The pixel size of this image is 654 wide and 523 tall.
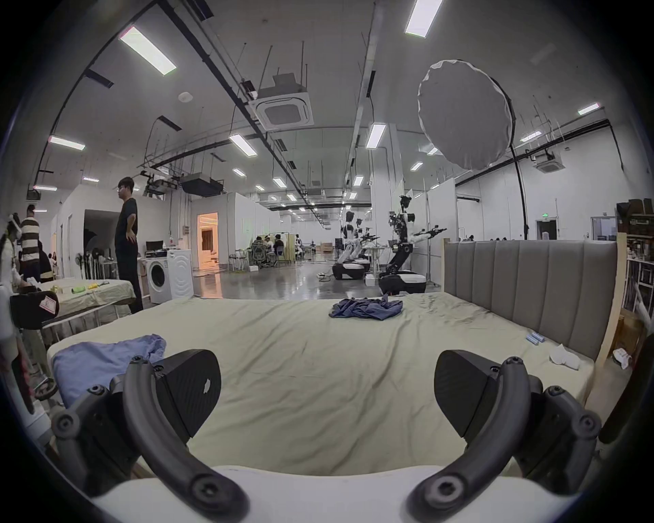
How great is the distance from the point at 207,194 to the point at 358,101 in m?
6.647

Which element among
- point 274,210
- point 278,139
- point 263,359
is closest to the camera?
point 263,359

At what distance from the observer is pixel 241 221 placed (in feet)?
24.683

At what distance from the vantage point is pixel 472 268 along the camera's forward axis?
88.4cm

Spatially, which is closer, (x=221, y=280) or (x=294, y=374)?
(x=294, y=374)

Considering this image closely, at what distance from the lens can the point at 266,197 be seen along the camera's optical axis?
8.372 meters

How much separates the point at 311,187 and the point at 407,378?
9.507 m

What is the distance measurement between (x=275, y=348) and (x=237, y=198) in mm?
7971

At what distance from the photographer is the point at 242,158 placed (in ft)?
24.509

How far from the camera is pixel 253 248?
22.743ft

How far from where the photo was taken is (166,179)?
5229 mm

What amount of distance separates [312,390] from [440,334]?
520 millimetres

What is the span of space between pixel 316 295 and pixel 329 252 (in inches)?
206.59

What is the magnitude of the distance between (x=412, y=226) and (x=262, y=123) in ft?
11.139

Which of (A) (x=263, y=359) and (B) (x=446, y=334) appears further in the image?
(B) (x=446, y=334)

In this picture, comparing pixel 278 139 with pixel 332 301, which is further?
pixel 278 139

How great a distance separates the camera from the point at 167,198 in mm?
6062

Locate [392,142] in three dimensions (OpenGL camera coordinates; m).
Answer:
(2.392, 4.329, -5.936)

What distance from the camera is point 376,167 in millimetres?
6193

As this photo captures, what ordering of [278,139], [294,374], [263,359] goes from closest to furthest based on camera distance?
[294,374], [263,359], [278,139]

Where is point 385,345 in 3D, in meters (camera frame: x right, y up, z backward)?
(0.198, -0.283, -0.603)

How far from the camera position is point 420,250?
3.816m

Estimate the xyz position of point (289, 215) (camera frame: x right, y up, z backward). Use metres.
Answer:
(-1.687, 2.118, -8.486)
